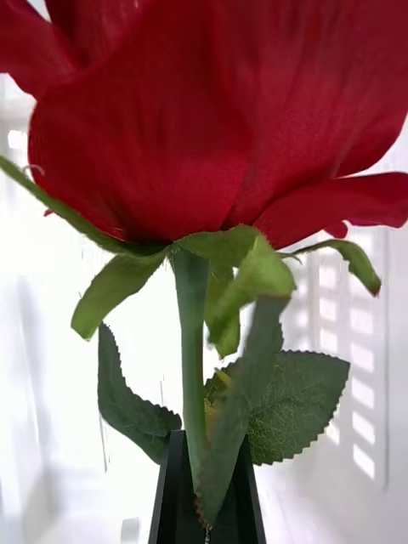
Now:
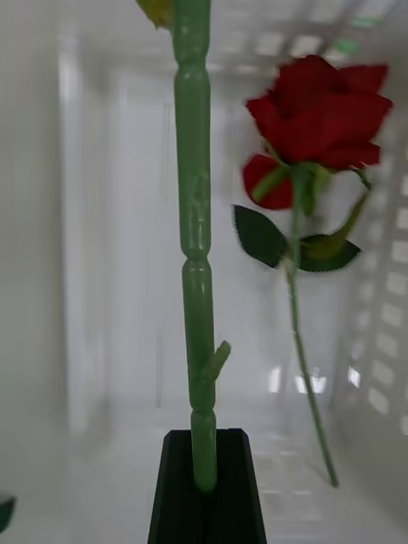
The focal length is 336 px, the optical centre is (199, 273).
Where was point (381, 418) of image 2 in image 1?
[333, 447]
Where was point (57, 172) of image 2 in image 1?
out of view
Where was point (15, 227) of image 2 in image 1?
out of view
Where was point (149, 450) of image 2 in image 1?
[98, 520]
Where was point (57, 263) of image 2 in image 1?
out of view
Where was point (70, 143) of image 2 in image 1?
out of view
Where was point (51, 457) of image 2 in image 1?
out of view
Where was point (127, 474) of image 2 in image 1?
out of view
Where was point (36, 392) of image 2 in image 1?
out of view
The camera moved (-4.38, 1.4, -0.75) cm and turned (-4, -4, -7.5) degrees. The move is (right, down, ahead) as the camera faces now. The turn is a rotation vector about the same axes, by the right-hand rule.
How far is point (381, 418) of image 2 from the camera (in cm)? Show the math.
In image 1: (333, 447)
Lens distortion: small
Corrected for the turn = (333, 447) rotated by (4, 4, 7.5) degrees = (333, 440)
Parallax in x = 333 - 381 = -48 px
Pixels from centre = 333 - 199 = 134 px
Depth = (focal length × move right - pixels from centre × move ahead) / parallax = (336 × (-4.38) - 134 × (-0.75)) / (-48) = (-1471.68 - (-100.5)) / (-48) = -1371.18 / (-48) = 28.6 cm
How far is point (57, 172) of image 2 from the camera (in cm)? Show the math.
In image 1: out of view, so can't triangulate
Estimated depth ≈ 26.5 cm
